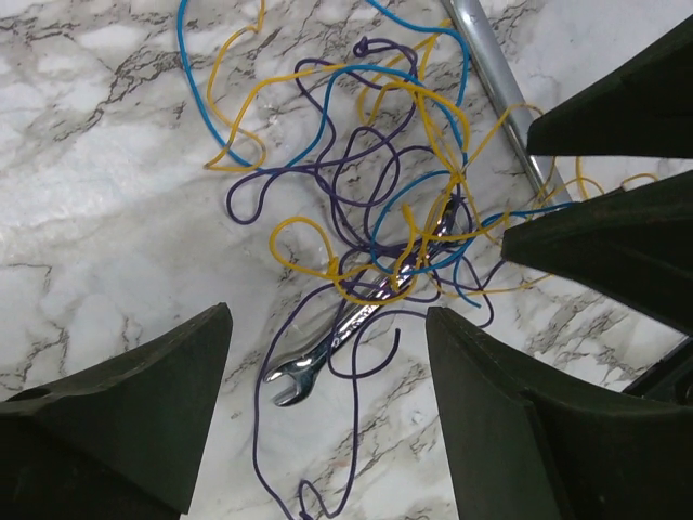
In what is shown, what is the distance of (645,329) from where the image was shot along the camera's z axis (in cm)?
31.6

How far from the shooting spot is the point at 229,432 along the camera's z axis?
20.8cm

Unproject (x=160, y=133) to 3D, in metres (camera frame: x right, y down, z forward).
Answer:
(-0.080, -0.056, 0.179)

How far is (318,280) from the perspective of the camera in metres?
0.214

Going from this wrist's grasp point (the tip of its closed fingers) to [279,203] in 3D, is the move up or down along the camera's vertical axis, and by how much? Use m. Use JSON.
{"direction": "up", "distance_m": 0.048}

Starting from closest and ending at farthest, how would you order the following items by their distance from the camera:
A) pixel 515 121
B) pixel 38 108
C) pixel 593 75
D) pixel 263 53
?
pixel 38 108
pixel 263 53
pixel 515 121
pixel 593 75

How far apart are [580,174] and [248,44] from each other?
0.680ft

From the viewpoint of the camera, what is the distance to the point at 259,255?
20.1 centimetres

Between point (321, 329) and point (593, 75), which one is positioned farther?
point (593, 75)

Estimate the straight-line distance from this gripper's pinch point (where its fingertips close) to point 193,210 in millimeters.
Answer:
85

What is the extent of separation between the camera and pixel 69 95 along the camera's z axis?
0.165 metres

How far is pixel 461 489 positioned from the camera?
0.383ft

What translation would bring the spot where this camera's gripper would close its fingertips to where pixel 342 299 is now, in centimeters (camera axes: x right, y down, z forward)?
(0.3, -0.1, 7.1)

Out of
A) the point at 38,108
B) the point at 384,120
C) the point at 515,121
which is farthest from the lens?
the point at 515,121

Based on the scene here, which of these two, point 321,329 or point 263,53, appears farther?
point 321,329

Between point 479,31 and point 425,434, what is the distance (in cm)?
22.7

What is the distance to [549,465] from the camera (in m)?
0.065

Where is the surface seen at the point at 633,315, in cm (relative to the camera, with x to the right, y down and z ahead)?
(21.0, 3.7, 30.9)

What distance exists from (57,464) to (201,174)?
144 millimetres

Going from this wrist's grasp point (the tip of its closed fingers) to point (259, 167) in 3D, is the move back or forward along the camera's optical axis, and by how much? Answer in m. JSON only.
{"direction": "forward", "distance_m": 0.047}

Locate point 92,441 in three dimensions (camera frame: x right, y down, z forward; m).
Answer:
(-0.043, 0.029, 0.070)

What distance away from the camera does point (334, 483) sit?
0.769ft

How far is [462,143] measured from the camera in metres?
0.232

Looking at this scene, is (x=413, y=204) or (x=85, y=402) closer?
(x=85, y=402)

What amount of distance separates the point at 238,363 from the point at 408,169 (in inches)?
5.16

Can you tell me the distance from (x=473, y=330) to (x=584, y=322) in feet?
0.711

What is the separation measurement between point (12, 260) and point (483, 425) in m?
0.182
